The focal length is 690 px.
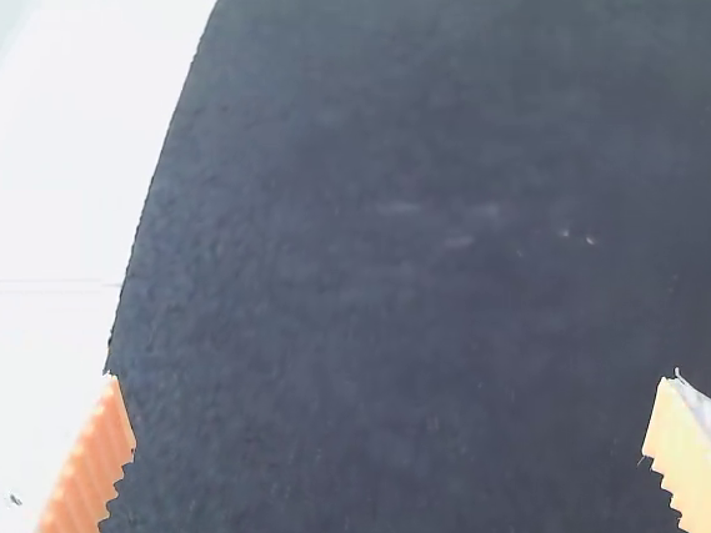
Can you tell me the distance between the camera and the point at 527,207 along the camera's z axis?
0.45 meters

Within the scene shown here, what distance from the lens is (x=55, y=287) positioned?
450mm

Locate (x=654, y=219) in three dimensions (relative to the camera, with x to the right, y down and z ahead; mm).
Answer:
(205, -34, 438)

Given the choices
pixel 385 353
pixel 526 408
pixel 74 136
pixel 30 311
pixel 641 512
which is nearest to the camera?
pixel 641 512

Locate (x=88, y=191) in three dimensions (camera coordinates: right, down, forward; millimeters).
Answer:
(-211, -60, 501)

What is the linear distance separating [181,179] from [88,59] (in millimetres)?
239

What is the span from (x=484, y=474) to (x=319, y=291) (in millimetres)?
149

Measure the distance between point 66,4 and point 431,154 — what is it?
506 millimetres

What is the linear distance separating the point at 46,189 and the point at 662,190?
0.48m

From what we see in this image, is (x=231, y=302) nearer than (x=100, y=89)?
Yes

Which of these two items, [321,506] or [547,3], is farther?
[547,3]

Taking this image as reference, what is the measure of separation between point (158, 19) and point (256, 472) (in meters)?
0.48

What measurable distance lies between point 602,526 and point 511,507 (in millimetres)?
53

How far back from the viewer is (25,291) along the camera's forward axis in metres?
0.45

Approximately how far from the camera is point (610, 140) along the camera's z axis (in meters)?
0.48

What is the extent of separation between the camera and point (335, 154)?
48.5cm

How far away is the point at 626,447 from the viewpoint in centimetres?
34.9

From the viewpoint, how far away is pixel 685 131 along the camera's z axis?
0.49m

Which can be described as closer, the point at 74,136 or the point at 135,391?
the point at 135,391

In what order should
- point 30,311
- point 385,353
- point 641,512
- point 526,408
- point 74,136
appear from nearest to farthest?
point 641,512 < point 526,408 < point 385,353 < point 30,311 < point 74,136

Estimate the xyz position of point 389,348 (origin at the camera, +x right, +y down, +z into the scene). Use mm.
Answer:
(19, 47, 395)

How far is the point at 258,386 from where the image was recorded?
1.266ft

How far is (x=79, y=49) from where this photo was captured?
0.62 metres
